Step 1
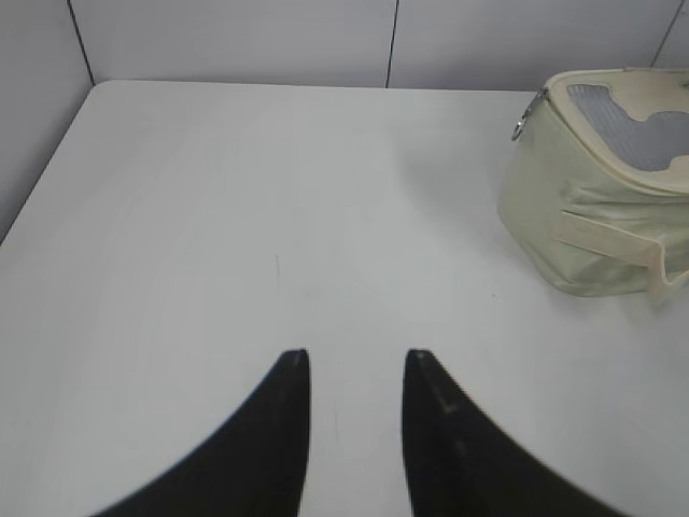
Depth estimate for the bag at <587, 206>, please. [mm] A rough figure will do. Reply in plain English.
Somewhere near 413mm.
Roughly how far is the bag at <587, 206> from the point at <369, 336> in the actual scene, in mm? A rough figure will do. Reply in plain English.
Roughly 198mm.
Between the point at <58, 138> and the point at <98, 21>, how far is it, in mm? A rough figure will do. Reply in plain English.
Just about 152mm.
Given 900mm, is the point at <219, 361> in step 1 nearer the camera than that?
Yes.
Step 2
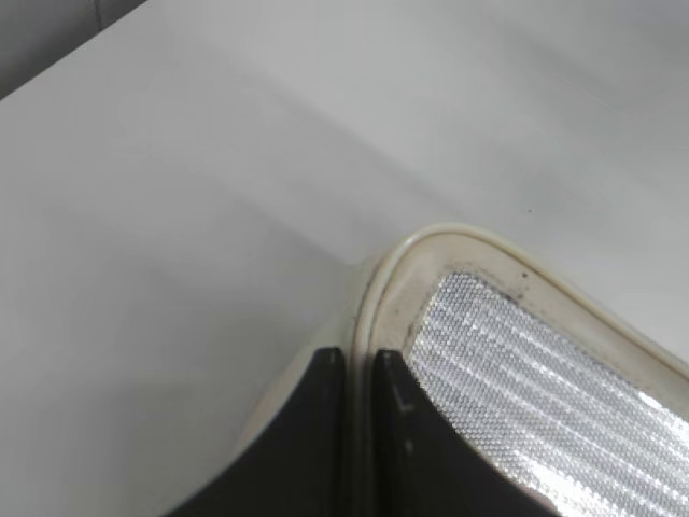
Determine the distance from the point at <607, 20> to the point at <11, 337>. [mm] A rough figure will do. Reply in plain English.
Looks like 481mm.
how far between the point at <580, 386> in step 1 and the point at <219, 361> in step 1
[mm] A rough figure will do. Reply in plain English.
About 270mm, straight-line.
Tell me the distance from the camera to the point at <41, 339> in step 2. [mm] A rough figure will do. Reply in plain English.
The camera is 234mm from the point at <41, 339> in step 2.
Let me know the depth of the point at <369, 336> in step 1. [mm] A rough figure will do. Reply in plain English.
It's 422mm away.
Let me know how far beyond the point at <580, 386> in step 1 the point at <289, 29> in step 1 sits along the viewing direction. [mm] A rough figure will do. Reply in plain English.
By about 270mm.
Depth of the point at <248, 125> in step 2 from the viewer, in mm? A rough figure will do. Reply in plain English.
The point at <248, 125> in step 2 sits about 310mm away.
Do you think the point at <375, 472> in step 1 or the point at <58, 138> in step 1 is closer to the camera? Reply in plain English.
The point at <375, 472> in step 1 is the nearer one.
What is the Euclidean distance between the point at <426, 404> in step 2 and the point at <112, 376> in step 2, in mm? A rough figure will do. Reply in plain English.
Best guess: 187mm.
